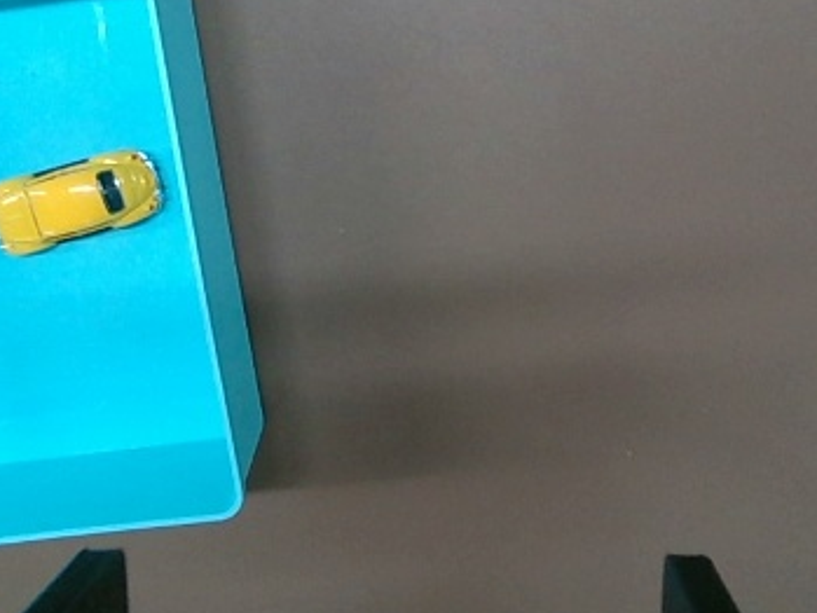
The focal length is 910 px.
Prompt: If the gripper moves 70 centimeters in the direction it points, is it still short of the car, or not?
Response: no

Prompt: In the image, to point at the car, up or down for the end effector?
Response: up

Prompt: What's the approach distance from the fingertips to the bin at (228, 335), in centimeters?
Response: 36.5

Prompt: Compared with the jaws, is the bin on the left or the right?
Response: left

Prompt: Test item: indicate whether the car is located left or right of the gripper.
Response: left

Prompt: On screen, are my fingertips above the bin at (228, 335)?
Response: no

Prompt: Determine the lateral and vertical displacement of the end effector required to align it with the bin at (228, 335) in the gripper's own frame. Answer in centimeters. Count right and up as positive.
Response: -12.4, -3.3

